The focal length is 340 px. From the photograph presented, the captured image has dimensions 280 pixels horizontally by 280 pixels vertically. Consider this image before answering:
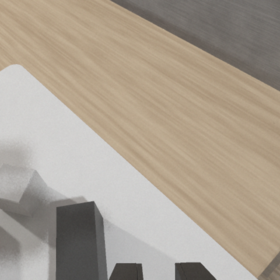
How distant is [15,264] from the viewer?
1.030 ft

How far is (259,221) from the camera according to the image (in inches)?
12.37

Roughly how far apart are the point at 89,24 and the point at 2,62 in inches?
5.56

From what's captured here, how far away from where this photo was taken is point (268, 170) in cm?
34.2

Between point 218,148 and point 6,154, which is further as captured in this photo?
point 6,154

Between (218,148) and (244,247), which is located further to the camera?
(218,148)

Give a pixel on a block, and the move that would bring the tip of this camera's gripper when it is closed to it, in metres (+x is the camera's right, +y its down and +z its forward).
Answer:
[80, 243], offset (-0.056, 0.034, 0.153)

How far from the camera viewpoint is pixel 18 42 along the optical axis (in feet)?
1.656

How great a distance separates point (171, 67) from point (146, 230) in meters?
0.217

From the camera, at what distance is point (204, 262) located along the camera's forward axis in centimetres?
29.8

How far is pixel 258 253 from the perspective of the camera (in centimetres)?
29.8

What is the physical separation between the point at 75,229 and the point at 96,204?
5.8 cm

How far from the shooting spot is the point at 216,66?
1.412 feet

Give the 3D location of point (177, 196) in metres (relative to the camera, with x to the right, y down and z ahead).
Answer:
(0.037, 0.056, 0.336)

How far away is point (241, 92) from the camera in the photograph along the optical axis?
0.401m

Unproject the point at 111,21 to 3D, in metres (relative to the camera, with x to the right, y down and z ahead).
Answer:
(-0.043, -0.177, 0.507)

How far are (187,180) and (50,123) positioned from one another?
0.585 ft
